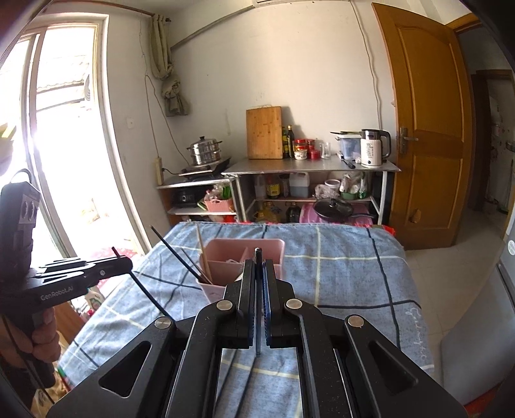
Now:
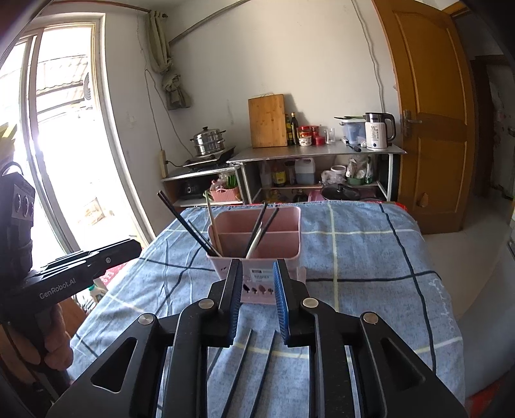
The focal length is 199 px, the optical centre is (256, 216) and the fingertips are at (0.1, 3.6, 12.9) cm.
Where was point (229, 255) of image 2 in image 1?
[218, 282]
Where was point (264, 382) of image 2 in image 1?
[245, 395]
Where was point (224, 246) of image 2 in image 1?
[213, 271]
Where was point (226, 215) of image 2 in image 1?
[215, 243]
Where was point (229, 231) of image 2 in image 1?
[217, 260]
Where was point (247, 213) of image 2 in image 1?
[235, 242]
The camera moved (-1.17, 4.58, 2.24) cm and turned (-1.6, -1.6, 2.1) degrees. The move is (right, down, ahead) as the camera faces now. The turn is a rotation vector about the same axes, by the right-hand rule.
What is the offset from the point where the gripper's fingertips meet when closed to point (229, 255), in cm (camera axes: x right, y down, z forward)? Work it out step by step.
Match in image 1: (218, 282)
Lens distortion: too large to triangulate
Depth by eye ≈ 33.8 cm
Right of the camera ≈ -4.5 cm
Down from the camera ≈ 6.9 cm
Offset = (right, down, depth) - fingertips = (-4.5, 6.9, 33.8) - (0.1, 3.6, 12.9) = (-4.6, 3.3, 20.9) cm
Would the fingertips close on that exact spot? no
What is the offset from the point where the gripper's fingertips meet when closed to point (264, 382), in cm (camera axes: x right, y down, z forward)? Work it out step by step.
Match in image 1: (245, 395)
Lens distortion: too large to triangulate
Depth by eye ≈ 19.8 cm
Right of the camera ≈ 1.2 cm
Down from the camera ≈ 22.6 cm
Offset = (right, down, depth) - fingertips = (1.2, 22.6, 19.8) - (0.1, 3.6, 12.9) = (1.1, 19.0, 6.9) cm
Would the fingertips close on that exact spot? no
